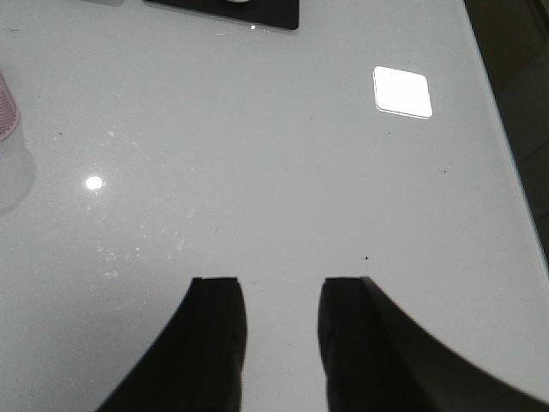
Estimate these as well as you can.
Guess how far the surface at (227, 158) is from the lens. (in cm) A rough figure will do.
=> 45 centimetres
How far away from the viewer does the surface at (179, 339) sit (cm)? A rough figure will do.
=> 9 centimetres
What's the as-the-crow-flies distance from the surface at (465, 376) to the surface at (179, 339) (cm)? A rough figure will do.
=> 5 centimetres
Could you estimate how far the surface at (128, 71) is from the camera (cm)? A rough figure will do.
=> 48 centimetres
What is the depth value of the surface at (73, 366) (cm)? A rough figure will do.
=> 32 centimetres
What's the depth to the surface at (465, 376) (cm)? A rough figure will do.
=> 7 centimetres
